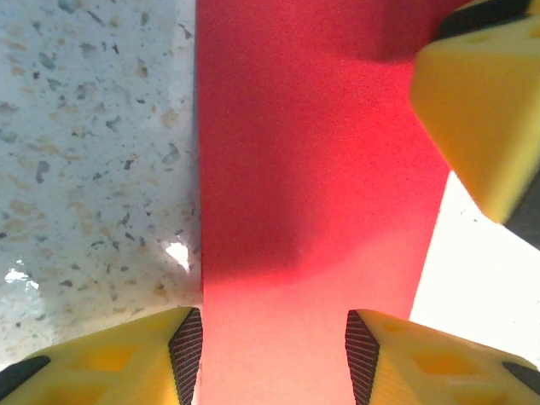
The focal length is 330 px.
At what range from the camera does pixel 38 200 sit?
72 mm

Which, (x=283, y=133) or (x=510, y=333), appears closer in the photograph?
(x=283, y=133)

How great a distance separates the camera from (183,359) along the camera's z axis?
78mm

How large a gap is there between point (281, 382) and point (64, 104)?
12.2cm

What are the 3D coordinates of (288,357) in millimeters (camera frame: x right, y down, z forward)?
(7, 60, 128)

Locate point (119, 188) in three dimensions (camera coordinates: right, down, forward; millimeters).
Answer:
(-36, -3, 78)

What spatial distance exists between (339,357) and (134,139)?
12.1 centimetres

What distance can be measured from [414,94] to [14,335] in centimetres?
11.8

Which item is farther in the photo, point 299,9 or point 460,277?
point 460,277

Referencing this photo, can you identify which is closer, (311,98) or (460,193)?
(311,98)

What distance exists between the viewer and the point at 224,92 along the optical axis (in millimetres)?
80

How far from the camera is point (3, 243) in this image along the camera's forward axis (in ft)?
0.239

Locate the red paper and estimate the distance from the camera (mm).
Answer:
[304,168], 97 mm

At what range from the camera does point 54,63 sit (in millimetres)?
64

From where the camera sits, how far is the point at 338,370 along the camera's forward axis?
0.145 m

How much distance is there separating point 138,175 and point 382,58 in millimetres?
74

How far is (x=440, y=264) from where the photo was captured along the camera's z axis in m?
0.149

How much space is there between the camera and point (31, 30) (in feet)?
0.200
